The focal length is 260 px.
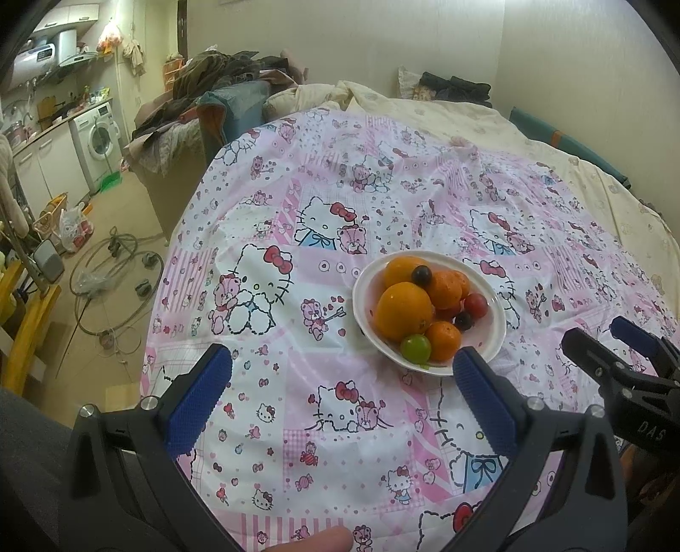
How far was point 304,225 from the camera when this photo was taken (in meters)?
0.391

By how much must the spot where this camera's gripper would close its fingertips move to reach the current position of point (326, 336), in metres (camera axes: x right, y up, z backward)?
(-0.015, -0.033, -0.140)

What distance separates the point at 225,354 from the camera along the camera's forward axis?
9.4 cm

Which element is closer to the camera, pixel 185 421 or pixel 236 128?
pixel 185 421

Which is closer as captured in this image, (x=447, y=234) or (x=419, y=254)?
(x=419, y=254)

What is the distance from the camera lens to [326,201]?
0.450m

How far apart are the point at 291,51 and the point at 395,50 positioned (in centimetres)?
63.2

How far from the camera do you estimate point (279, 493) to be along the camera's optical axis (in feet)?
0.498

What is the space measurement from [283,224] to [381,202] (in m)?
0.189

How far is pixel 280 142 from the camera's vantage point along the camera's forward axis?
0.511 meters

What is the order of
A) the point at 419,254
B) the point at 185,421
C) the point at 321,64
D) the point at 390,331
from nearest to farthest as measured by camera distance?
the point at 185,421 → the point at 390,331 → the point at 419,254 → the point at 321,64

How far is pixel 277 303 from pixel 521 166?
92.9 centimetres

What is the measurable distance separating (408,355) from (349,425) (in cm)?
9.0

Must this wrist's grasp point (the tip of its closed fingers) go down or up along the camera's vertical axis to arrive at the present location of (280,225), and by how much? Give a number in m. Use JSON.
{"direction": "up", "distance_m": 0.104}

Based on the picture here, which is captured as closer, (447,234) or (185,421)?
(185,421)

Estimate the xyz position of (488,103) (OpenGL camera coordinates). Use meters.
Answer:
(0.907, 1.047, -1.182)

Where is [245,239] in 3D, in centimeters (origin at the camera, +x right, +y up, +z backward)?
(-13.2, 4.5, -34.4)

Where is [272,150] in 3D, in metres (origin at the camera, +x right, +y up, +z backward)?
(-0.145, 0.256, -0.493)

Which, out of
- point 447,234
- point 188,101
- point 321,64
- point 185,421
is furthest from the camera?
point 321,64

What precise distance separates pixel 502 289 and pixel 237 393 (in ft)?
1.191

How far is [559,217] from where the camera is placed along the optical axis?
0.510 meters

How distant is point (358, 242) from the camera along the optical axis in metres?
0.381

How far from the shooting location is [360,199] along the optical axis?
0.468m

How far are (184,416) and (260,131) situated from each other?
0.553 metres

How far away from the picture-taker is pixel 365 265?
1.177 feet

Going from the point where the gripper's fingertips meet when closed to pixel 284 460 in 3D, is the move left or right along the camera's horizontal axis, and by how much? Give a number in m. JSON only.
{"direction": "left", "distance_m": 0.047}

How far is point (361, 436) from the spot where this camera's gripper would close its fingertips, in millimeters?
136
